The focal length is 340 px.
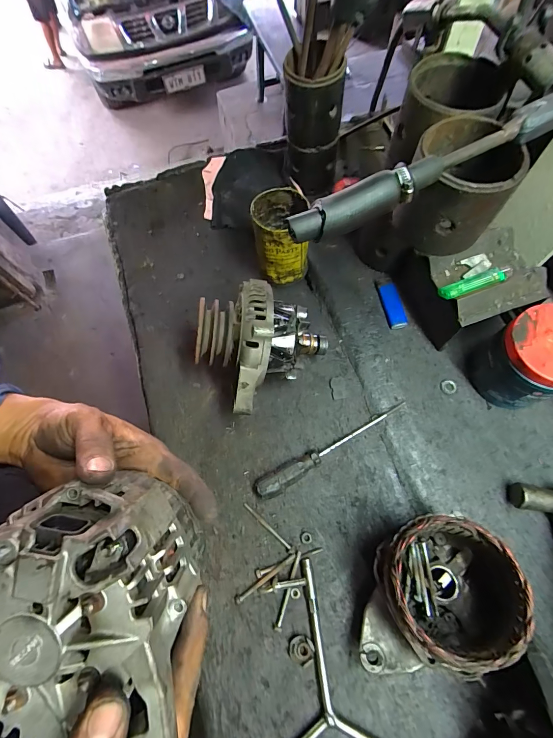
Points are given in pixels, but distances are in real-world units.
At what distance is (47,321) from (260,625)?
1611mm

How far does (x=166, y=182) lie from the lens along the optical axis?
1.992 feet

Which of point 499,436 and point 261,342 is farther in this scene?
point 499,436

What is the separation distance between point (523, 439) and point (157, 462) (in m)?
0.43

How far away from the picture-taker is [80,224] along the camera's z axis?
2.10 metres

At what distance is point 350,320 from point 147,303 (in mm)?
310

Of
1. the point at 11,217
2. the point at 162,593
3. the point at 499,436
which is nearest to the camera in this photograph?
the point at 162,593

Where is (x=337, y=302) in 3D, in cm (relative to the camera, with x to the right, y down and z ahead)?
(9.0, -9.9, 50.5)

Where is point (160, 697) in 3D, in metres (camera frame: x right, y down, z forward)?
(-0.059, 0.167, 0.172)

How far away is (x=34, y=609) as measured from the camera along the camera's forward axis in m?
0.17

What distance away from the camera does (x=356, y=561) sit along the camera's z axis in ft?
1.24

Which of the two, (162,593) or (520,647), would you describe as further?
(520,647)

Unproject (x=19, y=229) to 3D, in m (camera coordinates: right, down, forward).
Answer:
(-1.325, -0.720, 1.744)

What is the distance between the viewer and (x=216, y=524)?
404 mm

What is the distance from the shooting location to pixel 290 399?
45.4 centimetres

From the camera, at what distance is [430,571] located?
0.33 meters

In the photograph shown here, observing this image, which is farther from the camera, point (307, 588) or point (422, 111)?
point (307, 588)

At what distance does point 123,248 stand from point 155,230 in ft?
0.20

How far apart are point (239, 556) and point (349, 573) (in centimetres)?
12.5

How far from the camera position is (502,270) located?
393 mm

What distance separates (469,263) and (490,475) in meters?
0.26

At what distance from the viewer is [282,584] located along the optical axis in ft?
1.20

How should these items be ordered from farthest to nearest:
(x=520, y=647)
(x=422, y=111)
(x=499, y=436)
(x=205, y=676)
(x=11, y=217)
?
1. (x=11, y=217)
2. (x=499, y=436)
3. (x=205, y=676)
4. (x=422, y=111)
5. (x=520, y=647)
